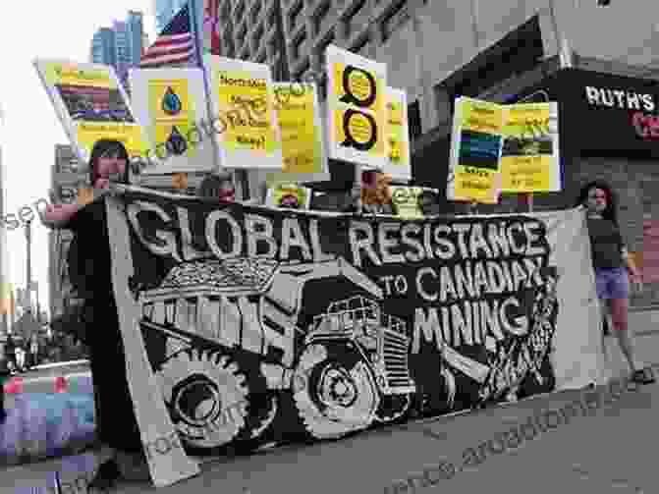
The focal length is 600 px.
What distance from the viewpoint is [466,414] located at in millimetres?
4239

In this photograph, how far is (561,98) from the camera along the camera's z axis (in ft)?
35.2

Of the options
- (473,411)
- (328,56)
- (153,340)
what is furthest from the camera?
(328,56)

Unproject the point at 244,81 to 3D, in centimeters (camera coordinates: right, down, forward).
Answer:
(-92, -179, 650)

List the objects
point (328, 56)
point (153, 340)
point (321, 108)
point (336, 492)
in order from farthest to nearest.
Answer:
point (321, 108) → point (328, 56) → point (153, 340) → point (336, 492)

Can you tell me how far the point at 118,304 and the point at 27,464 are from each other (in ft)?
5.96

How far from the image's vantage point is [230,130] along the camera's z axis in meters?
6.28

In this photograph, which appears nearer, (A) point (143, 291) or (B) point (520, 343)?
(A) point (143, 291)

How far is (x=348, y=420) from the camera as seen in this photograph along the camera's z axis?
150 inches

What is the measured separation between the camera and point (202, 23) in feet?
30.2

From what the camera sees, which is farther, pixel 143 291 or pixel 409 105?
pixel 409 105

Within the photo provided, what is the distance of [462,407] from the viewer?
4.32 m

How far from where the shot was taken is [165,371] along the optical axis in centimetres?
336

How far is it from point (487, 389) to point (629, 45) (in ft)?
49.1

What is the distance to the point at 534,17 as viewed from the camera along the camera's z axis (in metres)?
19.9

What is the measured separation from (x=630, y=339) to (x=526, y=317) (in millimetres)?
934

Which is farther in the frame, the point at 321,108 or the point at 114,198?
the point at 321,108

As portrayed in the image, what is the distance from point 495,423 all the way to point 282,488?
5.34 feet

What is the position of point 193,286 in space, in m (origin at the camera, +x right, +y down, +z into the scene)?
(-0.80, 0.23, 3.57)

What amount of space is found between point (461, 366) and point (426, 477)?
1.56 metres

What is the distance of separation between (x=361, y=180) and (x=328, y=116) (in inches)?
31.4

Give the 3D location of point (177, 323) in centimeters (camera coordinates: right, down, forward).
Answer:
(-87, 44, 347)

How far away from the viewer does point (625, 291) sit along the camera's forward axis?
5.13 metres
